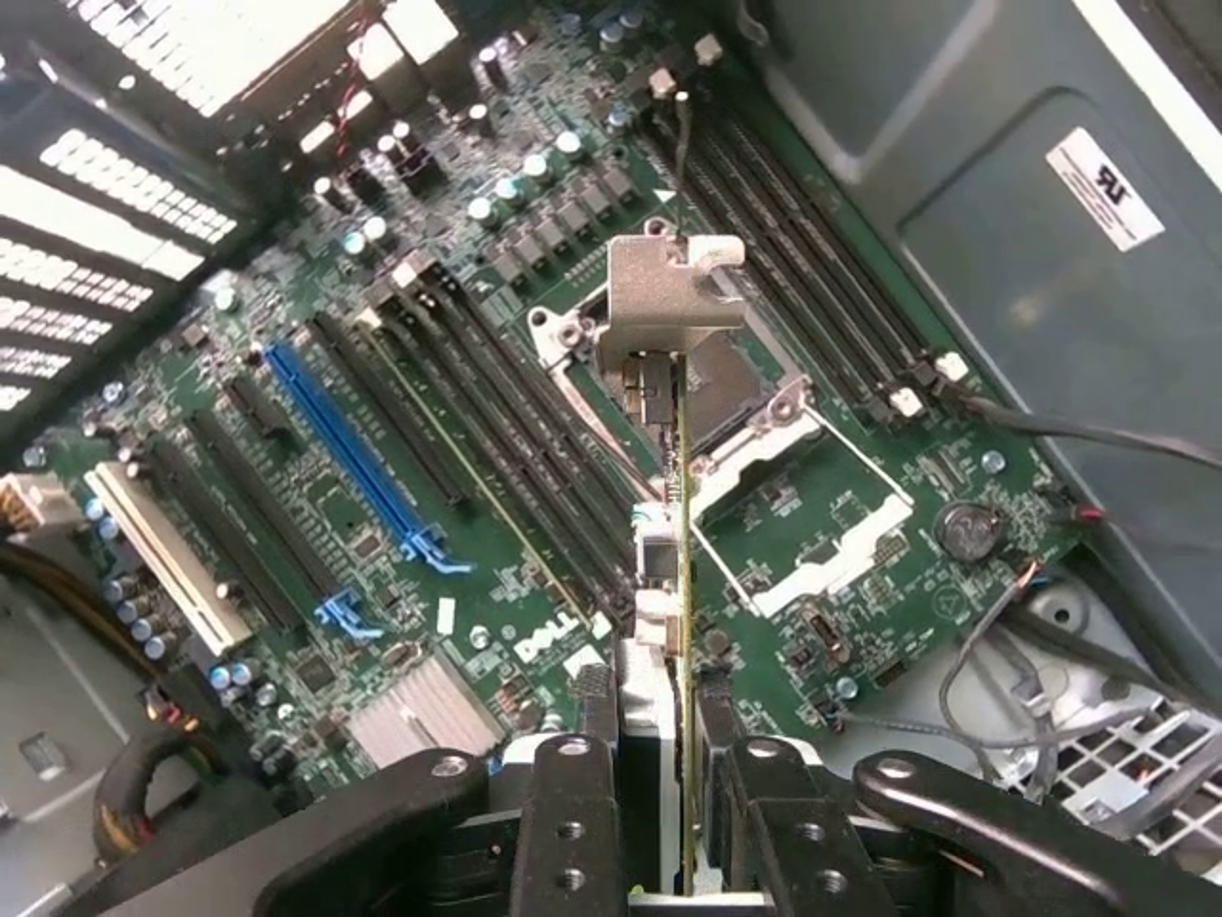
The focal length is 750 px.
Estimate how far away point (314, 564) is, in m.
0.289
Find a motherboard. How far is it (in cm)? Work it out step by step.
Location: (363, 488)
Edge pixels: (242, 723), (870, 230)
Apparent size = sqrt((870 - 242)^2 + (723 - 230)^2) = 798 px
Real size ≈ 30.9 cm
Distance from the camera = focal length * real size / apparent size = 750 * 30.9 / 798 = 29.0 cm
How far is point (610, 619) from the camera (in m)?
0.275
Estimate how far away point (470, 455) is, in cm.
27.3
